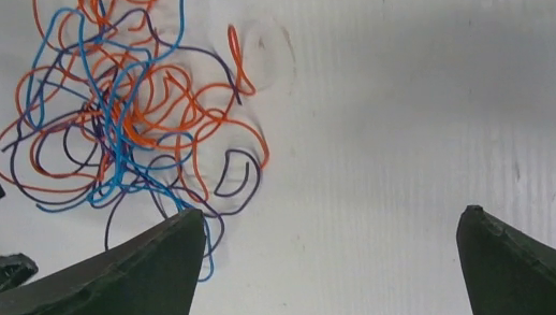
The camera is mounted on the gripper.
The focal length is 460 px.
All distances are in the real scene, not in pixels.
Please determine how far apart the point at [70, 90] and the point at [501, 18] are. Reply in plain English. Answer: The vector from the point at [70, 90] to the point at [501, 18] has a length of 285 millimetres.
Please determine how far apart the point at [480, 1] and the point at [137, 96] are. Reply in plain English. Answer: The vector from the point at [480, 1] to the point at [137, 96] has a length of 214 millimetres.
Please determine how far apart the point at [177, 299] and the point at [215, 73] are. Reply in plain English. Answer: The vector from the point at [177, 299] to the point at [215, 73] has a length of 169 millimetres.
